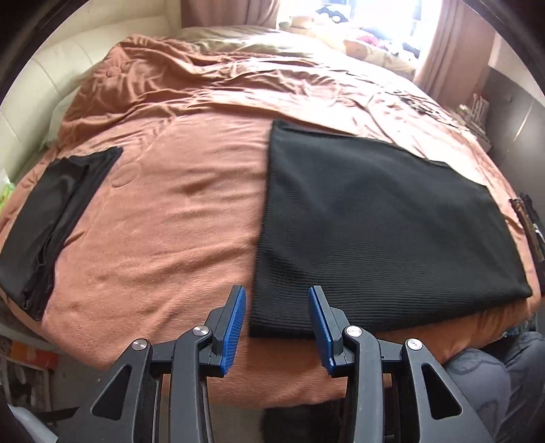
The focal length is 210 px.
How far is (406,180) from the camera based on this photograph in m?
0.264

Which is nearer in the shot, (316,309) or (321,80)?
(316,309)

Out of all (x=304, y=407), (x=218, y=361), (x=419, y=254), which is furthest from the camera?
(x=419, y=254)

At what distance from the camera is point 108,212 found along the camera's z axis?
202 millimetres

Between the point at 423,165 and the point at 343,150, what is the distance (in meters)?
0.175

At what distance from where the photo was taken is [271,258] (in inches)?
6.83

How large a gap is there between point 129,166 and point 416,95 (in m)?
1.181

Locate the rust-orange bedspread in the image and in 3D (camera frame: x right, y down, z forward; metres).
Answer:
(164, 218), at (-0.119, -0.020, 0.205)

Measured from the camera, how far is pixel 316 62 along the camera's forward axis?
66.2cm

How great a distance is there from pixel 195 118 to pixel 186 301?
349mm

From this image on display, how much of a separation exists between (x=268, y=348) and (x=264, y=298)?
0.040m

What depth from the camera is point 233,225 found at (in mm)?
207

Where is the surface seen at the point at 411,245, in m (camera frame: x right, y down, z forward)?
(0.153, 0.009, 0.197)

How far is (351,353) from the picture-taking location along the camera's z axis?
0.068m

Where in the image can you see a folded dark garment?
(51, 225)

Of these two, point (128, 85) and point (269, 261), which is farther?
point (128, 85)

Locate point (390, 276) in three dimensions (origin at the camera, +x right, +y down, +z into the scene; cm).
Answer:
(11.1, 3.7, 17.5)

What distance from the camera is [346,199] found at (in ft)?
0.738

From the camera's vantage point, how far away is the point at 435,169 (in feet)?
0.999

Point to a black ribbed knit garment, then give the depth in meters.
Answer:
(382, 232), 0.203 meters
